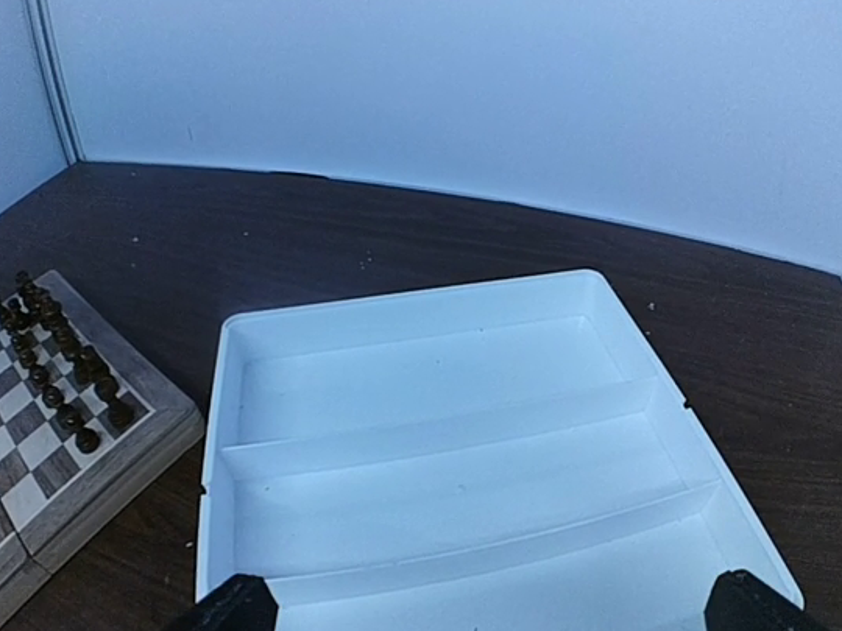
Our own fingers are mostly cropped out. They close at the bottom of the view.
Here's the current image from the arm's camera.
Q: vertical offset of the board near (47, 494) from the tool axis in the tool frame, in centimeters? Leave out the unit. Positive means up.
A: -9.4
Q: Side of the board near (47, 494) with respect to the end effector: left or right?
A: left
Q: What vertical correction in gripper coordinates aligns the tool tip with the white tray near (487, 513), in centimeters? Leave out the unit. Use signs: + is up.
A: -11.3
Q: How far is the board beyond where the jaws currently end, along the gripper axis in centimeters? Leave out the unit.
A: 10.7
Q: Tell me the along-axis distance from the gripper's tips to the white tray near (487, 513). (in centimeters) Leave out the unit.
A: 14.9
